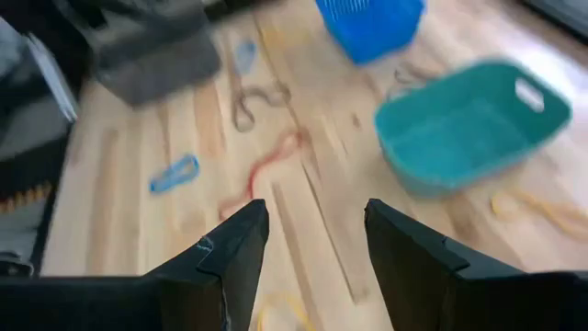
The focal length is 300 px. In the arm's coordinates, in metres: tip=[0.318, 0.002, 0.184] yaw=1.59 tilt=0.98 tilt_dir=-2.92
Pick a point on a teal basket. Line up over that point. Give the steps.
Teal basket: at (464, 127)
Where the gripper would land: (366, 302)
Offset right in the picture ≈ 0.130 m
Offset up in the picture ≈ 0.172 m
Picture right, in the arm's axes = (cos(yaw), sin(yaw)) = (cos(1.59), sin(1.59)) = (-0.019, 1.000)
Picture up, in the arm's axes = (-sin(yaw), cos(yaw)) = (-1.000, -0.019)
Move = offset right · picture right + offset up · picture up = 0.130 · (-0.019, 1.000) + 0.172 · (-1.000, -0.019) = (-0.174, 0.127) m
Goal = tip + move = (0.318, 0.002) + (-0.174, 0.127) = (0.144, 0.129) m
Distance to move = √((-0.174)² + 0.127²) = 0.215 m
Lined up before the move (within 0.02 m)? 0.215 ≥ 0.02, so no
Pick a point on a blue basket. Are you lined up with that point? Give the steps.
Blue basket: at (366, 35)
Where the gripper would land: (366, 302)
Offset right in the picture ≈ 0.046 m
Offset up in the picture ≈ 0.303 m
Picture right, in the arm's axes = (cos(yaw), sin(yaw)) = (cos(1.59), sin(1.59)) = (-0.019, 1.000)
Picture up, in the arm's axes = (-sin(yaw), cos(yaw)) = (-1.000, -0.019)
Move = offset right · picture right + offset up · picture up = 0.046 · (-0.019, 1.000) + 0.303 · (-1.000, -0.019) = (-0.304, 0.040) m
Goal = tip + move = (0.318, 0.002) + (-0.304, 0.040) = (0.014, 0.042) m
Distance to move = √((-0.304)² + 0.040²) = 0.307 m
Lined up (within 0.02 m)? 0.307 ≥ 0.02, so no
